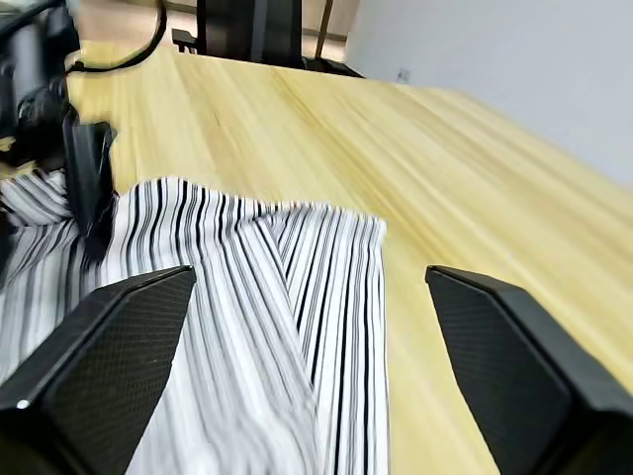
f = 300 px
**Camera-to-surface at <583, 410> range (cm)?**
I'd say 4.6 cm.

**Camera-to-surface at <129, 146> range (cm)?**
I'd say 33.4 cm.

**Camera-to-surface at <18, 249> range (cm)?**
I'd say 21.3 cm.

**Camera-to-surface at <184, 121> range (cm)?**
I'd say 40.7 cm.

